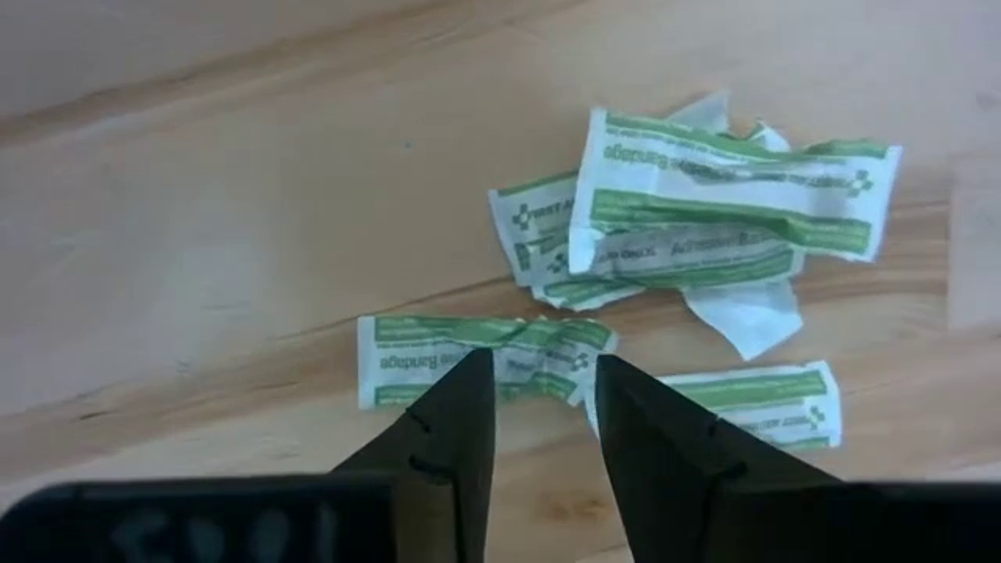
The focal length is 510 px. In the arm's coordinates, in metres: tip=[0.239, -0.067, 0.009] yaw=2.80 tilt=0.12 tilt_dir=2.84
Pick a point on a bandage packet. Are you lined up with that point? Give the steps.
Bandage packet: pixel (412, 346)
Spot straight below the gripper: (548, 365)
Offset right in the image ≈ -0.030 m
Offset up in the image ≈ 0.005 m
Image right, in the arm's axes = (cos(yaw), sin(yaw)) = (cos(2.80), sin(2.80)) = (-0.942, 0.335)
Image up, in the arm's axes = (-sin(yaw), cos(yaw)) = (-0.335, -0.942)
Move = offset right × image right + offset up × image up = -0.030 × (-0.942, 0.335) + 0.005 × (-0.335, -0.942) = (0.027, -0.015) m
Goal = tip + move = (0.239, -0.067) + (0.027, -0.015) = (0.266, -0.082) m
Length of the move = √(0.027² + (-0.015)²) = 0.031 m
Lined up (within 0.02 m)? 0.031 ≥ 0.02, so no
